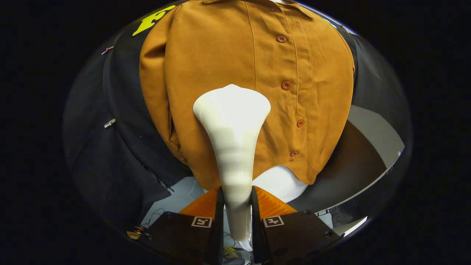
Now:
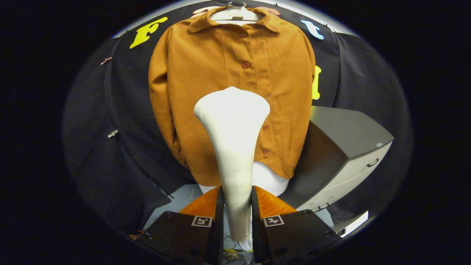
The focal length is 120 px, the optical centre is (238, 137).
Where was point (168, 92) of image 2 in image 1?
[165, 68]
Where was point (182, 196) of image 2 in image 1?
[182, 189]
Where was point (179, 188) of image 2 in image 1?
[180, 181]
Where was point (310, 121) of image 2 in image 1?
[348, 120]
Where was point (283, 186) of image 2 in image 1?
[300, 191]
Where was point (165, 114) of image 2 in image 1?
[158, 99]
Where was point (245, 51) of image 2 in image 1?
[280, 25]
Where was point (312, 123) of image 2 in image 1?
[350, 122]
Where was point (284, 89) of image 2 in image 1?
[326, 77]
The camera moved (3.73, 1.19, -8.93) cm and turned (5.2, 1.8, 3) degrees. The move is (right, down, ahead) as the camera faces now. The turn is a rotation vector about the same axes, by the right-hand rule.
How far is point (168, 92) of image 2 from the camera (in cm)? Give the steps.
Match in image 1: (165, 68)
Lens distortion: too large to triangulate
Estimated depth ≈ 22.3 cm
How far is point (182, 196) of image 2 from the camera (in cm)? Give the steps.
Match in image 1: (182, 189)
Lens distortion: too large to triangulate
Estimated depth ≈ 121.1 cm
